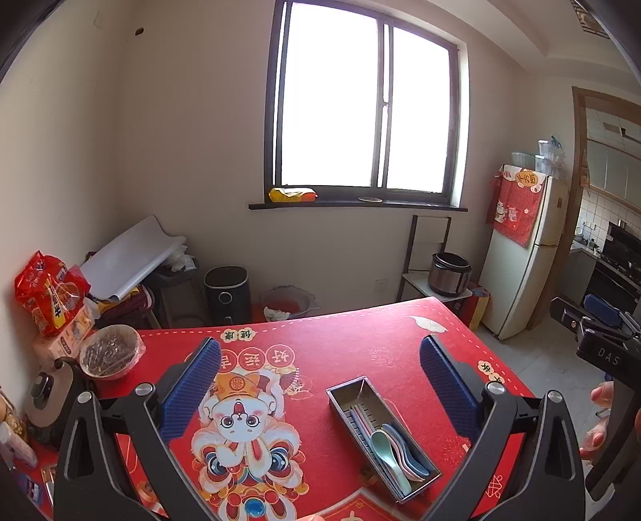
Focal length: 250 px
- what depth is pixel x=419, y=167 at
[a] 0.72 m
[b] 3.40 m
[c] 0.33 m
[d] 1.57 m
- [d] 1.57 m
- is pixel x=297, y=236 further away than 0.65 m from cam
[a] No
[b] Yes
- [b] Yes
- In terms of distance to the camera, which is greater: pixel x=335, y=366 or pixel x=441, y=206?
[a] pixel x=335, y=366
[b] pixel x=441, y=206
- [b] pixel x=441, y=206
